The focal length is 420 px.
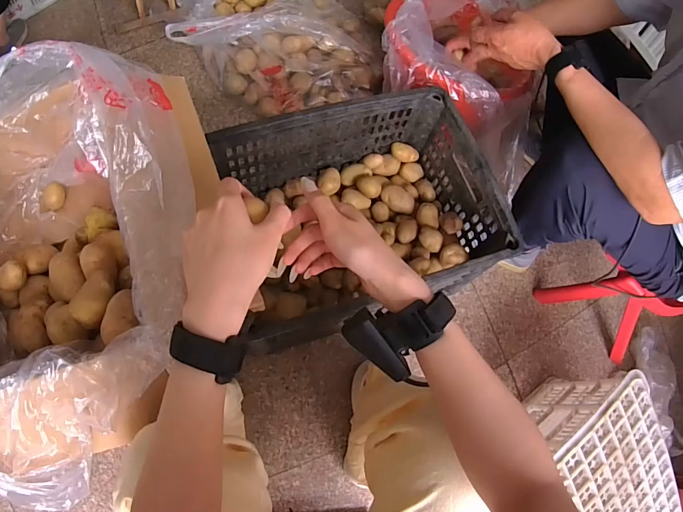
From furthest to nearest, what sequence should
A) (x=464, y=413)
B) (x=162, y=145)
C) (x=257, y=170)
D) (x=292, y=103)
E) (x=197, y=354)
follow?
(x=292, y=103), (x=257, y=170), (x=162, y=145), (x=464, y=413), (x=197, y=354)

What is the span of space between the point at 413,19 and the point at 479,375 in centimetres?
70.3

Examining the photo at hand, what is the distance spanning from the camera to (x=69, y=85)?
1.471 ft

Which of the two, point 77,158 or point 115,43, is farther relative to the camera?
point 115,43

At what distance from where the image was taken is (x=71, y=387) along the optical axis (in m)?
0.344

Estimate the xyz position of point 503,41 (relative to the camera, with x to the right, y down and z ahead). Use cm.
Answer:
(24.1, -30.2, 51.5)

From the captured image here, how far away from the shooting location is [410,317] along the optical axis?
326mm

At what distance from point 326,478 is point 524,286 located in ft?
2.056

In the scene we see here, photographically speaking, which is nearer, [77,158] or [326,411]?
[77,158]

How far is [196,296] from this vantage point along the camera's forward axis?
288mm

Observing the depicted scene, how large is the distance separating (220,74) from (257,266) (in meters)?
0.832

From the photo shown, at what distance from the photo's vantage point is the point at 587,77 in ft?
1.488

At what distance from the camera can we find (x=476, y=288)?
3.080ft

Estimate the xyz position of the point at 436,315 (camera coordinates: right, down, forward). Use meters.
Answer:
(0.073, 0.044, 0.315)

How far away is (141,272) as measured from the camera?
0.383 metres

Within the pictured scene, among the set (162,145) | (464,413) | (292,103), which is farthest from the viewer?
(292,103)

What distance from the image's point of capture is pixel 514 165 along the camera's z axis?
0.996 m

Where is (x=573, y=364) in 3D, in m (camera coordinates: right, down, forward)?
(0.591, 0.254, 0.918)

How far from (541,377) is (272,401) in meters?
0.626

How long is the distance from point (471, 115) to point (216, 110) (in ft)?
1.972

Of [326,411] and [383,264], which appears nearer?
[383,264]

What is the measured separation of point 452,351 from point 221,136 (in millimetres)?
514

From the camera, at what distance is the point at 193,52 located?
101.0 cm
